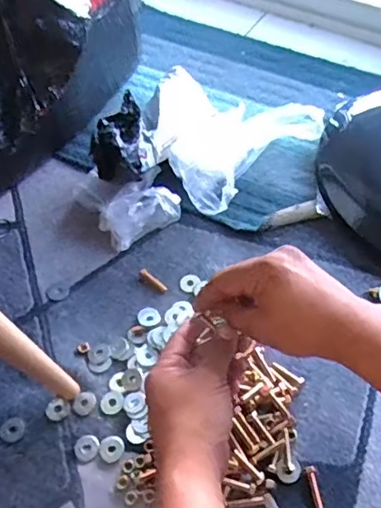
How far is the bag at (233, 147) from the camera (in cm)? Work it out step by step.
Edge pixels: (154, 90), (317, 139)
True span ~ 23.7 cm
Span in pixels = sqrt((317 - 154)**2 + (139 - 90)**2) = 170 px
Focal length ~ 540 px
Depth = focal length * true span / span in pixels = 540 * 23.7 / 170 = 75.3 cm
